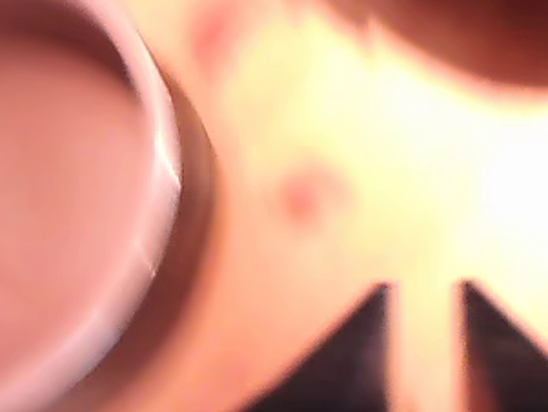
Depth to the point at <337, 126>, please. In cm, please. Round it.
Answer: The point at <337, 126> appears at a camera distance of 39 cm.
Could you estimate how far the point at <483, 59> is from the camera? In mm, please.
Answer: Along the camera's viewing axis, the point at <483, 59> is 377 mm out.
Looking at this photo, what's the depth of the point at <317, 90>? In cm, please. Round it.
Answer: The point at <317, 90> is at a depth of 39 cm.
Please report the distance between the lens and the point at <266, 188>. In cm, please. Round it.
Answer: From where the picture was taken, the point at <266, 188> is about 39 cm away.
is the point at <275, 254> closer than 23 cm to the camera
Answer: No
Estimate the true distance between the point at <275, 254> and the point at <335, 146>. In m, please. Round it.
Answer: A straight line from the point at <275, 254> to the point at <335, 146> would be 0.06 m long.
